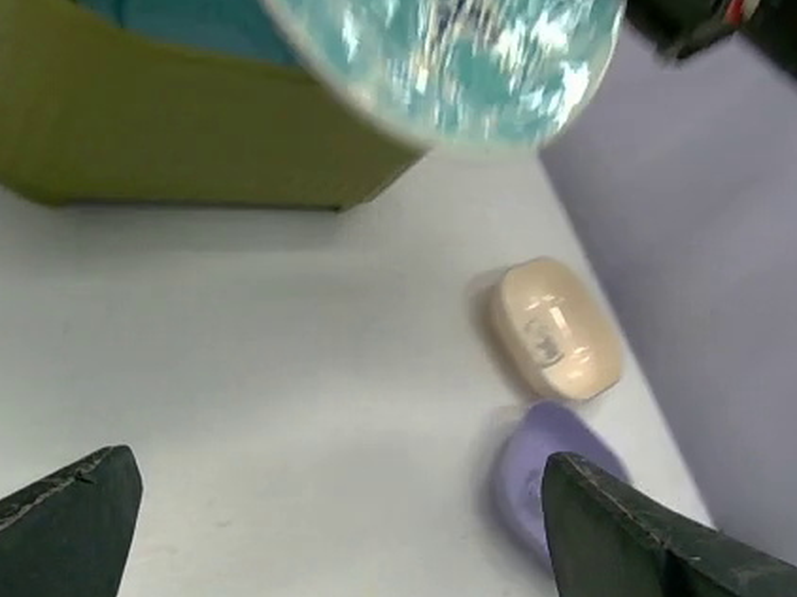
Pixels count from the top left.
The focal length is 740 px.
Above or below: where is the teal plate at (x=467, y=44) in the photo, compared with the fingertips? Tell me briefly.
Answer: The teal plate at (x=467, y=44) appears above the fingertips in the photo.
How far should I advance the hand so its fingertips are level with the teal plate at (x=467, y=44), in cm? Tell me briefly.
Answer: Along the tool axis, the teal plate at (x=467, y=44) sits beyond the tool tip by 22.8cm.
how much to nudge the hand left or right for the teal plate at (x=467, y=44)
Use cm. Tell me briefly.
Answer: The side-to-side move that centers the gripper on the teal plate at (x=467, y=44) is 4.8cm right.
